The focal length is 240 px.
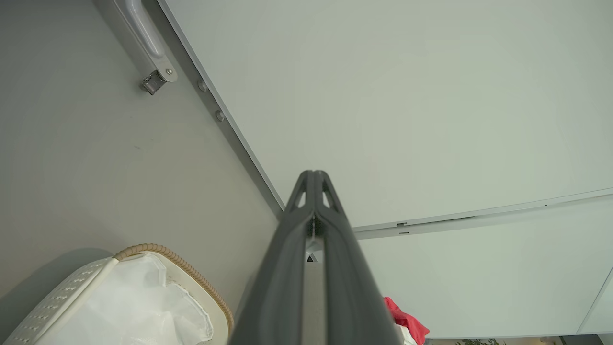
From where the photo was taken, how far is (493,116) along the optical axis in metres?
0.55

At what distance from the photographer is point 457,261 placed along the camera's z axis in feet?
2.80

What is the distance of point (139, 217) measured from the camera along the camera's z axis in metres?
0.45

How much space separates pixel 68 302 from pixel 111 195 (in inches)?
9.46

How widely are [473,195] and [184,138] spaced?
83.4cm

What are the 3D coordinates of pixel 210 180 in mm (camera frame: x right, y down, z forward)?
(-263, 42, 645)

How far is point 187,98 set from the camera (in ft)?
2.07

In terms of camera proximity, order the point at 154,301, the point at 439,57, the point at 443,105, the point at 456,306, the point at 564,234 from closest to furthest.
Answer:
1. the point at 154,301
2. the point at 439,57
3. the point at 443,105
4. the point at 564,234
5. the point at 456,306

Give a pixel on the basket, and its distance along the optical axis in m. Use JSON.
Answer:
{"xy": [177, 265], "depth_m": 0.367}

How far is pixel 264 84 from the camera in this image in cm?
60.1

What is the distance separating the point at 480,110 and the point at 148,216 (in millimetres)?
774

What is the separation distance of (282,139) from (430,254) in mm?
686

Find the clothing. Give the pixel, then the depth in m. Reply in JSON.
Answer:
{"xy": [404, 319], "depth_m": 0.537}

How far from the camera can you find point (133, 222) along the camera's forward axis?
43.9 cm

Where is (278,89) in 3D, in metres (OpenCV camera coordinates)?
(-0.071, -0.194, 0.603)

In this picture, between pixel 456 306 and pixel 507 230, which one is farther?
pixel 456 306

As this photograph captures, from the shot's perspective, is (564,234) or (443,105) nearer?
(443,105)

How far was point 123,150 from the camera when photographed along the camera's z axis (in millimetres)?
450

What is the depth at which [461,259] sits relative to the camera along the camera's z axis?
84.3 centimetres
